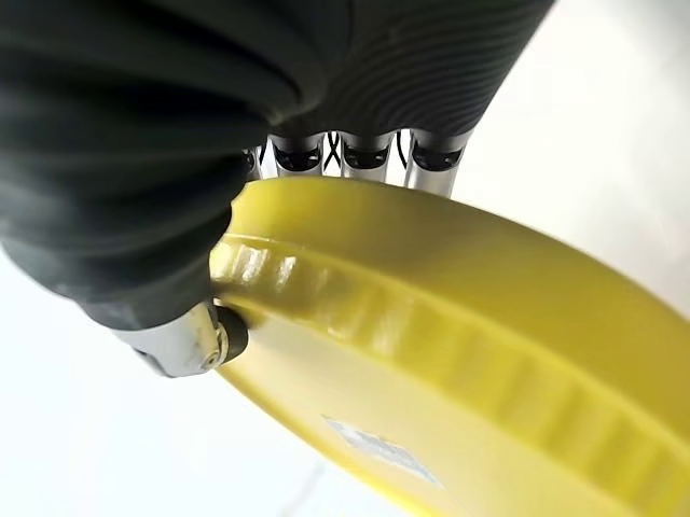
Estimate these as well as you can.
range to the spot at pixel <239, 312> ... 106 millimeters
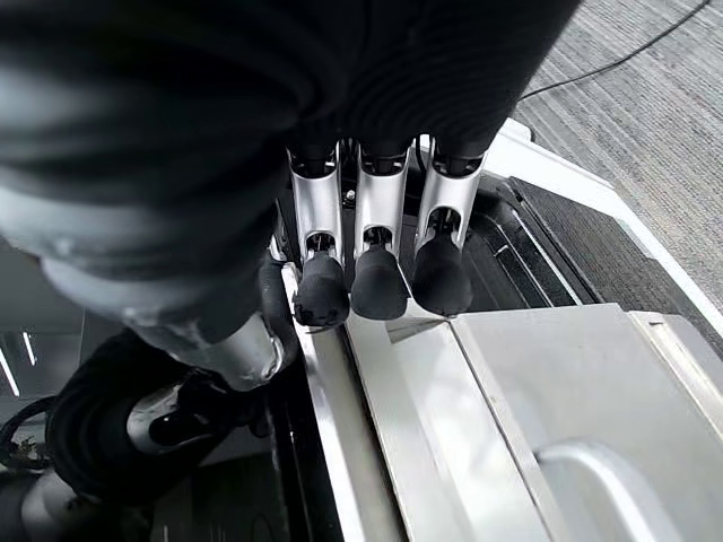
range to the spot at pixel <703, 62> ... 492 millimeters
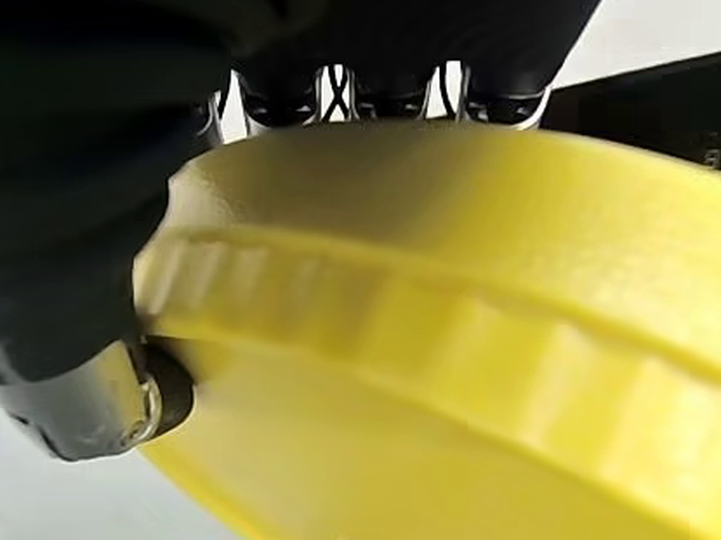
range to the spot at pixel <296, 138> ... 88 millimeters
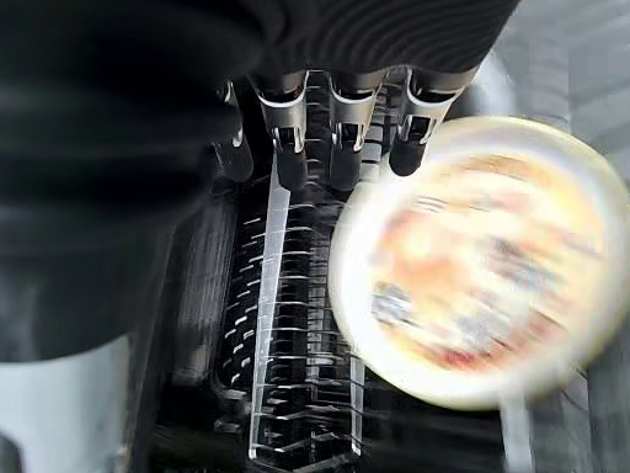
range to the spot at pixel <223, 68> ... 59 millimeters
